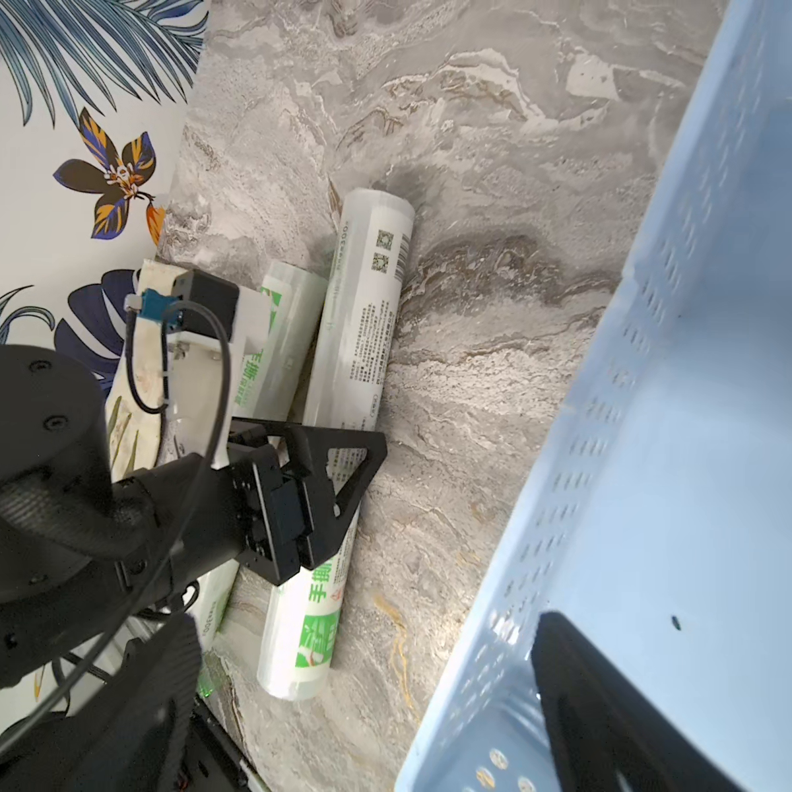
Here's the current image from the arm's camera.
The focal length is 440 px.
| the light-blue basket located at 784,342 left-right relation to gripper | right |
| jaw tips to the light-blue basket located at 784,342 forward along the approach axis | 113 millimetres |
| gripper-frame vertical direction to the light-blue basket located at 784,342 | up |
